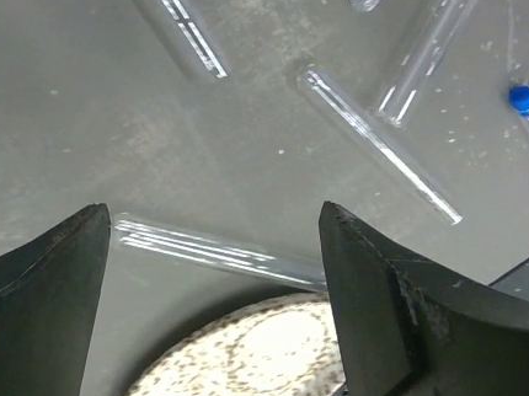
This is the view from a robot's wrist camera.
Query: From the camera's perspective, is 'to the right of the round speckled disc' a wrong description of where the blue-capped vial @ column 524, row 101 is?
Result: no
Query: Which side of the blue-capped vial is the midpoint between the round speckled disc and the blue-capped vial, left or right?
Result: left
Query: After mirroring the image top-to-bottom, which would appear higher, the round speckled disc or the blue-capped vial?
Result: the round speckled disc
